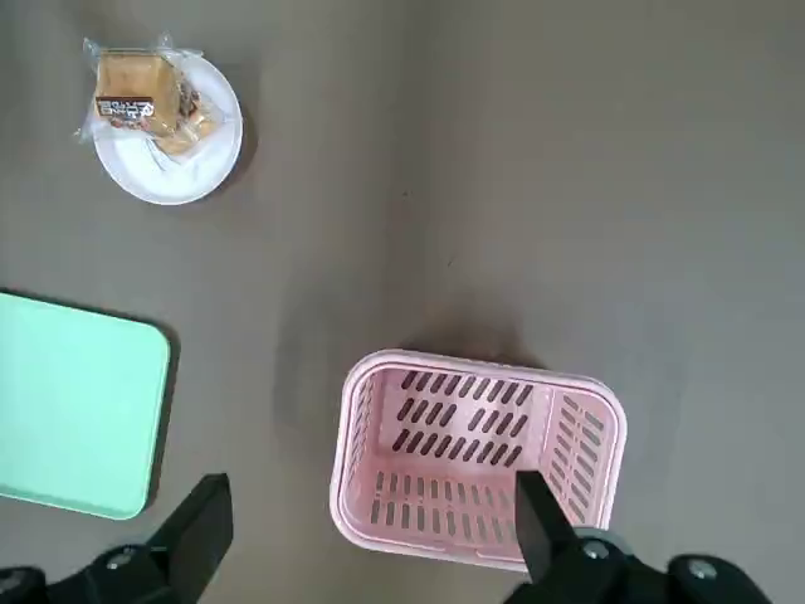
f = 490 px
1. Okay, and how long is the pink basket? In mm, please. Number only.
276
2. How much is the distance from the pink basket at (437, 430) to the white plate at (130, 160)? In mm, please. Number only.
513
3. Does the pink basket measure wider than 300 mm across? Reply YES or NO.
NO.
